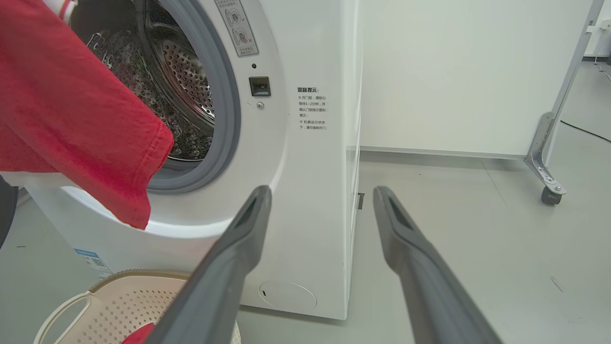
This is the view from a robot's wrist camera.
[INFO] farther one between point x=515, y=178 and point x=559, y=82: point x=515, y=178
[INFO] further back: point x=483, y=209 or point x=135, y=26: point x=483, y=209
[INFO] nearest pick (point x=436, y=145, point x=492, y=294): point x=492, y=294
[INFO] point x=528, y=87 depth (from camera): 71.0 centimeters
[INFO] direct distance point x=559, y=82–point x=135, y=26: 109.8 centimeters
